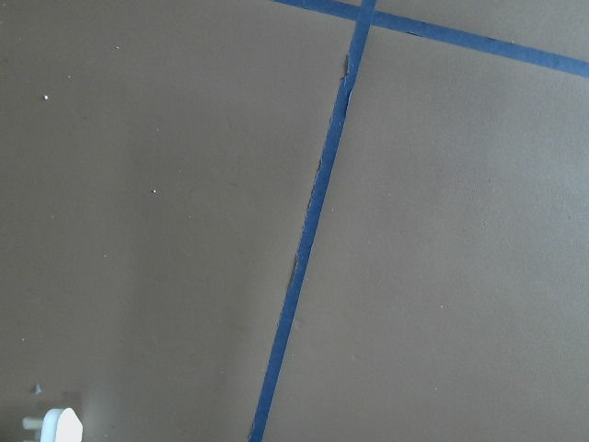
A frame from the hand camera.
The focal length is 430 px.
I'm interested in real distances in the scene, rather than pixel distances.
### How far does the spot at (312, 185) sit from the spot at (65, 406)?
About 25.6 cm.

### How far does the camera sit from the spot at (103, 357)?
Looks like 32.3 cm.

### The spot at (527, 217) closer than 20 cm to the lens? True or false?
false

